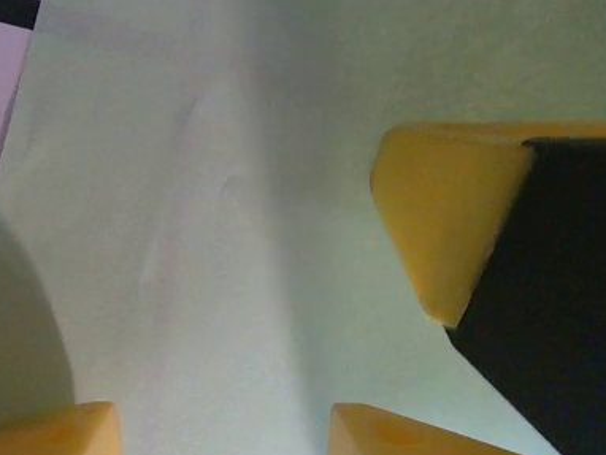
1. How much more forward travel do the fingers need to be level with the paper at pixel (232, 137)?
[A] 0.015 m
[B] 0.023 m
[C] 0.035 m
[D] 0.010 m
C
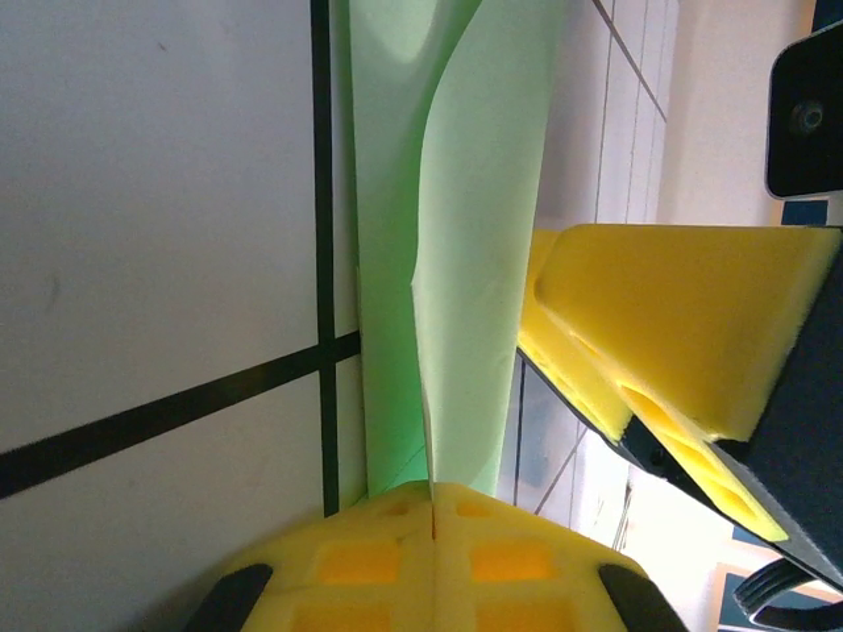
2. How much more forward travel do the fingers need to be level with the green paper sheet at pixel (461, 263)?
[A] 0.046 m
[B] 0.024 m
B
